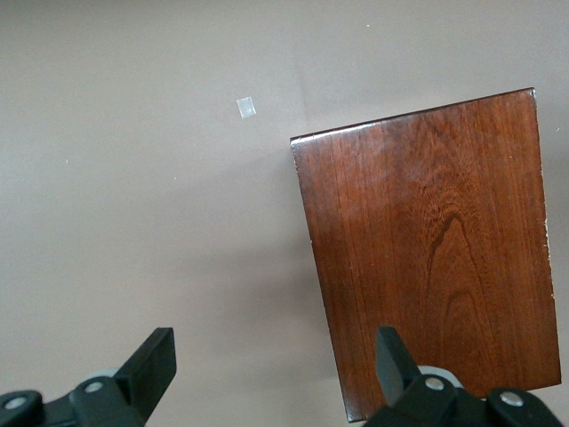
From the look of it, the point at 548,187 is 0.573 m from the camera.
The distance between the camera and the point at 462,115 comes out to 0.354 m.
The estimated depth of the point at 238,407 from the camera is 0.637 m.
The point at 529,277 sits 0.379 m from the camera.
From the lens, the point at 442,186 is about 0.365 m away.
From the camera's viewpoint, the closer of the point at 74,392 and the point at 329,94 is the point at 74,392.
The straight-line distance between the point at 238,407 and the point at 548,187 is 0.669 m.
